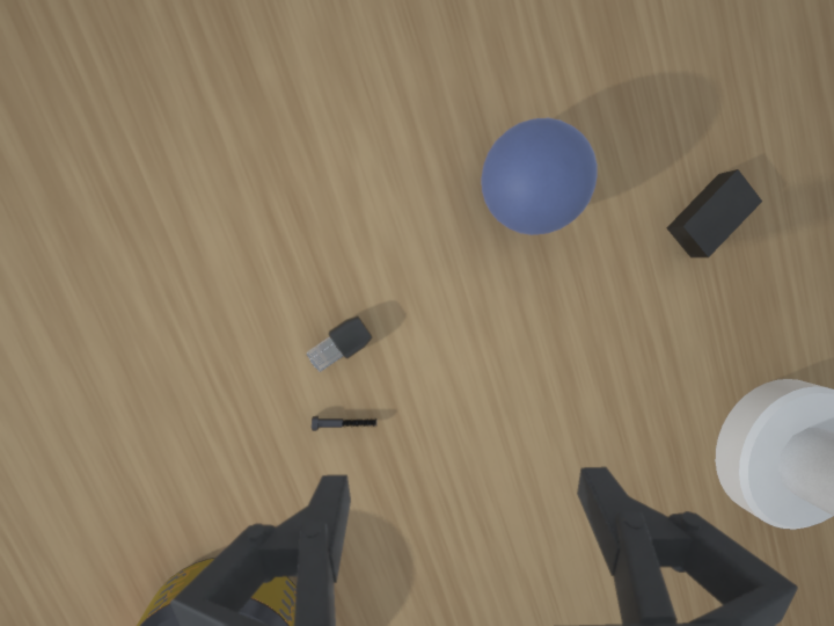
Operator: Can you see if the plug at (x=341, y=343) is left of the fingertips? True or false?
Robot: true
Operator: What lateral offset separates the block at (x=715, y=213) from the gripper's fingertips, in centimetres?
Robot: 14.9 centimetres to the right or so.
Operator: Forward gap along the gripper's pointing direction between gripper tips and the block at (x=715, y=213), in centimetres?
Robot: Roughly 13.7 centimetres.
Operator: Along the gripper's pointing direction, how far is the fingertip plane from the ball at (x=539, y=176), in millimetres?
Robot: Approx. 88 millimetres.
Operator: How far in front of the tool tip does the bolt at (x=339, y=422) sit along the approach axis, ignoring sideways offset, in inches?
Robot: About 3.2 inches, forward only.
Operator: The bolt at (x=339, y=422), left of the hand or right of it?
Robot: Should be left.
